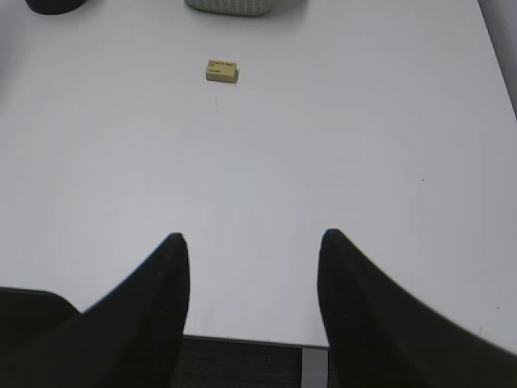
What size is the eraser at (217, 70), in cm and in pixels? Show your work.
Real size ≈ 3.4 cm
Opposite edges: (206, 69), (236, 73)
Apparent size = √((236 - 206)² + (73 - 69)²) = 30 px
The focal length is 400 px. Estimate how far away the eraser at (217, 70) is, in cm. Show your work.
Distance from the camera = focal length × real size / apparent size = 400 × 3.4 / 30 = 45.3 cm
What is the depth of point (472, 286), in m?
0.331
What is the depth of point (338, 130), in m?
0.409
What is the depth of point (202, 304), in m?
0.318
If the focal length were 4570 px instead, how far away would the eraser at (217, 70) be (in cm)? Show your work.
Distance from the camera = focal length × real size / apparent size = 4570 × 3.4 / 30 = 517.9 cm
